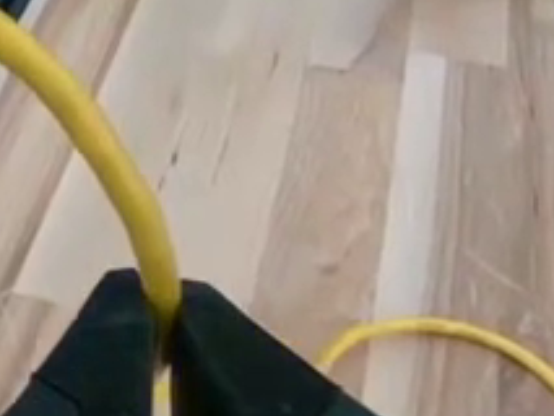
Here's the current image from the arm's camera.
### Okay, the point at (219, 367) versus the point at (422, 297): which one's closer to the camera?
point at (219, 367)

### Does the point at (149, 139) or the point at (9, 274) sit farther from the camera?
point at (149, 139)

### What's the distance from my viewpoint to the point at (420, 300)? Give it in mm.
334

### How much distance separates the camera from the point at (461, 323)? Give it in mm.
331

